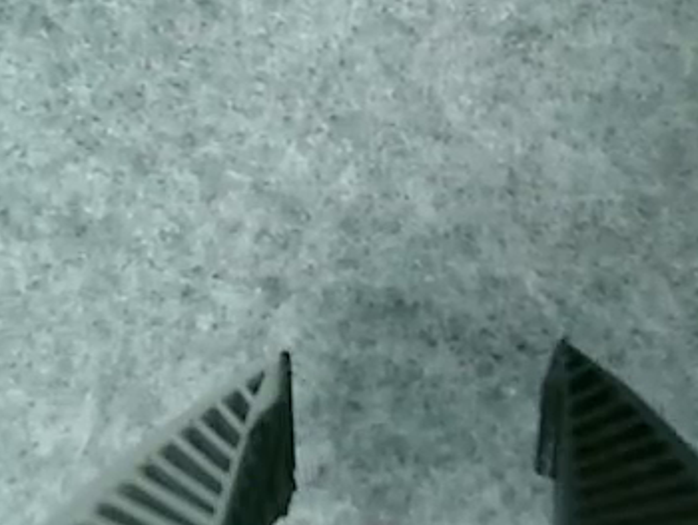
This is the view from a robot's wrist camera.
Q1. Measure point <599, 408> to point <687, 310>, straight line. Report lengths in centimeters. Tell me briefly.
A1. 2.8 cm

Q2. How distant is point <647, 26> from point <98, 346>, in centimeters? Tell me briefly.
A2. Just about 8.7 cm.

Q3. Is the separation between point <98, 346> and the camera under 8.3 cm? Write 1 for yes and 0 for no.
A3. 0

Q4. How far back from the lens is point <599, 408>, in centimeters? Answer in a sentence.
A4. I'd estimate 10.9 cm.

